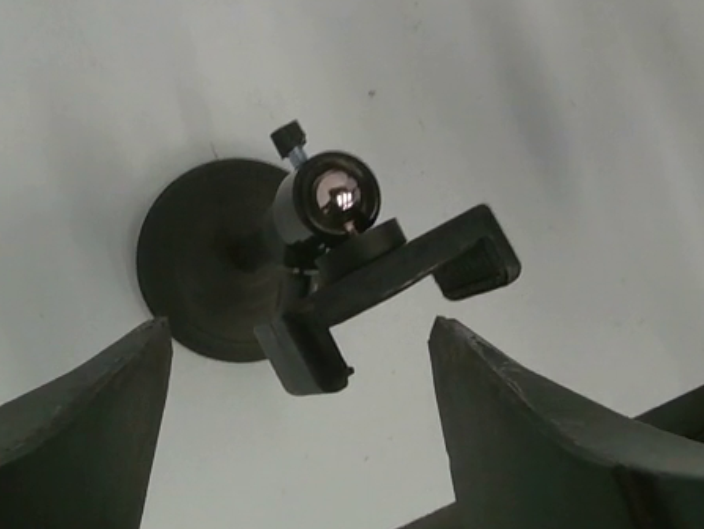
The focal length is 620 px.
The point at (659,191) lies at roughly 44.6 cm from the camera.
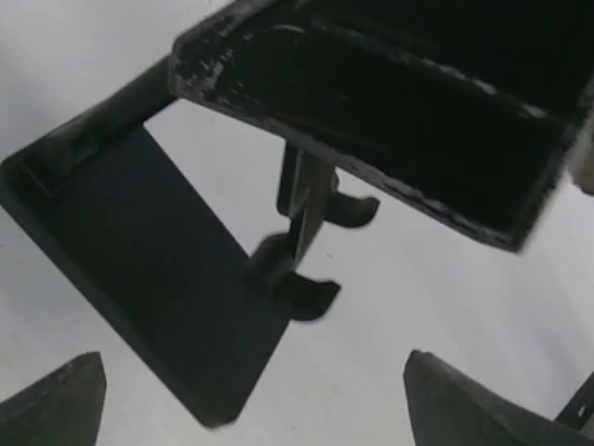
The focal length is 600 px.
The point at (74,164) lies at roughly 18.9 cm from the camera.
